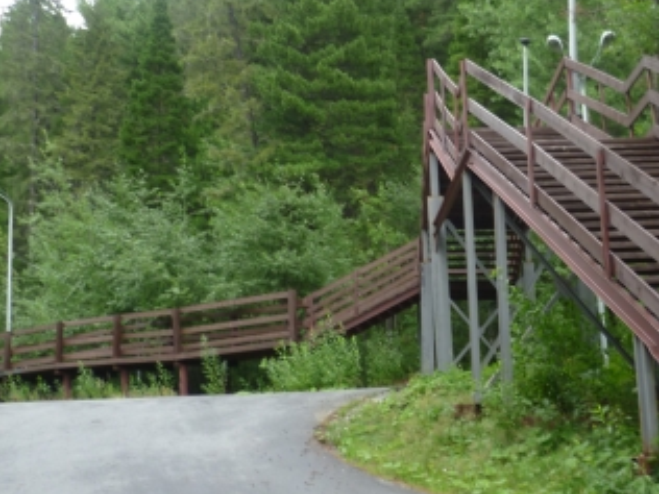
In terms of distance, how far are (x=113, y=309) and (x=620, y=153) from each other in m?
20.0

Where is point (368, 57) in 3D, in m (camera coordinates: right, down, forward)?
(1.44, -6.92, 32.92)

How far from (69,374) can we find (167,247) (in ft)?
15.0

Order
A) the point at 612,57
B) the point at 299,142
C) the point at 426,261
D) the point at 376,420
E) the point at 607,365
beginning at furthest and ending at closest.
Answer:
1. the point at 299,142
2. the point at 612,57
3. the point at 426,261
4. the point at 376,420
5. the point at 607,365

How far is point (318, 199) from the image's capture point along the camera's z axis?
92.7ft

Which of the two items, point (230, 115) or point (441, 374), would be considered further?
point (230, 115)

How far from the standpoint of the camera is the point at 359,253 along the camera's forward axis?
30.0 meters

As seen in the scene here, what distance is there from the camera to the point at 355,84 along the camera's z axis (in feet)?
106

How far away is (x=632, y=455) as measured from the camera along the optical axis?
23.2ft

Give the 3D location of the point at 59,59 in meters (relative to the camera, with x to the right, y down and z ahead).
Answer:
(-13.35, -9.43, 47.65)

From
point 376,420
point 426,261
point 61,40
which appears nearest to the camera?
point 376,420

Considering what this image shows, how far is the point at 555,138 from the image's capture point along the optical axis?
12.4 metres

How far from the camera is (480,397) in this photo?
10.4m

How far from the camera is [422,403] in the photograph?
11427 mm

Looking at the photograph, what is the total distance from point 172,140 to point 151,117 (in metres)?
1.39

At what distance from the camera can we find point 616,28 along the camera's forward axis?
20.2 metres

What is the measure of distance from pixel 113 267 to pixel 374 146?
10226 mm

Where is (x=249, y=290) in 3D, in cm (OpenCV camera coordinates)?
(-224, 126, 2643)

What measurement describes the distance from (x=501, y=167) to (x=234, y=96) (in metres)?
27.6

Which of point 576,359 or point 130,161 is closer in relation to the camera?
point 576,359

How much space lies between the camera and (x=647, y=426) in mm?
6964

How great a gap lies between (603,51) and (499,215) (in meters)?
8.33

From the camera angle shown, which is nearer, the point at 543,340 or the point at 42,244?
the point at 543,340
